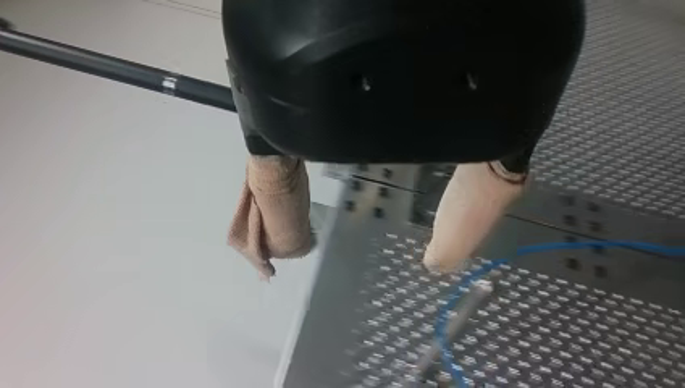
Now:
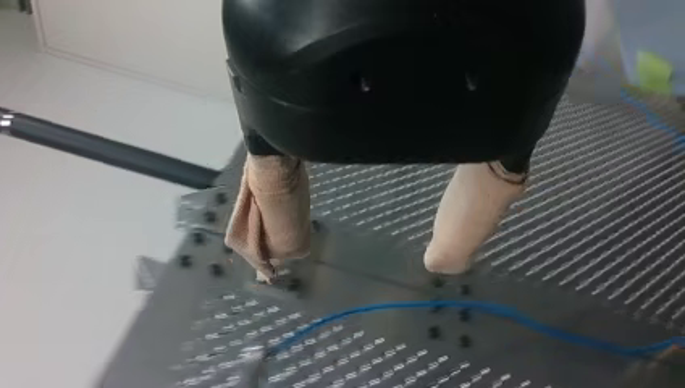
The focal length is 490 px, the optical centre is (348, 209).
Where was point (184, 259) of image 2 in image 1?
[349, 204]
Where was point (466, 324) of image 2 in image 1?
[598, 255]
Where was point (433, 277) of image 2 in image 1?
[567, 216]
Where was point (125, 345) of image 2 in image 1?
[320, 275]
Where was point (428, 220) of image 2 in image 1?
[554, 160]
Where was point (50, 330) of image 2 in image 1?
[179, 259]
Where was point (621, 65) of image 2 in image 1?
out of view
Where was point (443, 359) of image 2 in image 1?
[581, 287]
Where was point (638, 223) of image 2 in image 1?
out of view
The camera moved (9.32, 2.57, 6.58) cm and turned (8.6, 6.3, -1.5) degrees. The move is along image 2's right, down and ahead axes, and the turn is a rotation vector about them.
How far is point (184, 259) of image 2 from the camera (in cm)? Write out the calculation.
In image 1: (349, 204)
Lens distortion: small
Without the rotation = (349, 204) rotated by (-8.6, -6.3, 1.5) degrees = (294, 278)
Shift in x = 294 - 184 = 110 px
Pixels from centre = 294 - 348 = -54 px
Depth = (focal length * move right - pixels from centre * move ahead) / shift = (490 * 9.32 - (-54) * 6.58) / 110 = (4566.8 - (-355.32)) / 110 = 4922.12 / 110 = 44.7 cm
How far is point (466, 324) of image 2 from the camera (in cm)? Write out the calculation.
In image 1: (598, 255)
Lens distortion: small
Without the rotation = (598, 255) rotated by (-8.6, -6.3, 1.5) degrees = (537, 333)
Shift in x = 537 - 466 = 71 px
Pixels from centre = 537 - 348 = 189 px
Depth = (focal length * move right - pixels from centre * move ahead) / shift = (490 * 9.32 - 189 * 6.58) / 71 = (4566.8 - 1243.62) / 71 = 3323.18 / 71 = 46.8 cm
